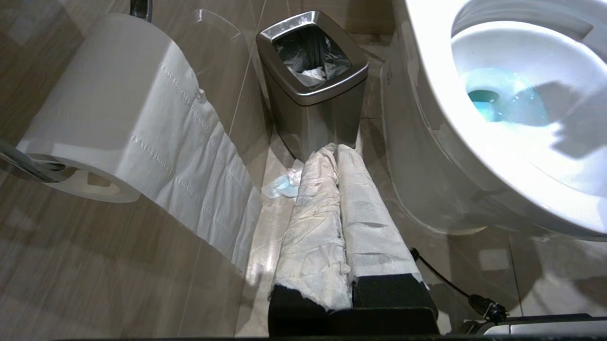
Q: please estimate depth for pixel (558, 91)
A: Maybe 22.0 in.
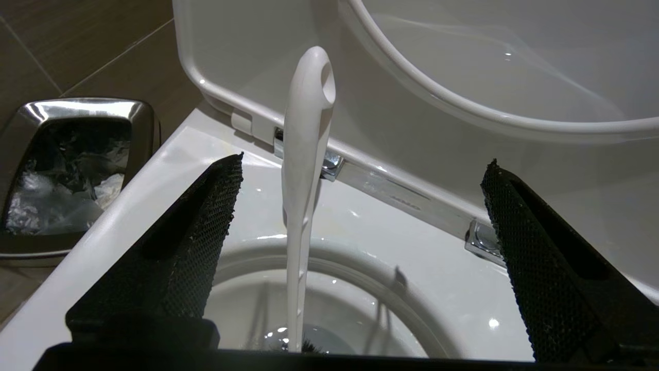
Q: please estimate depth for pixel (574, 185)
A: Maybe 7.4 in.
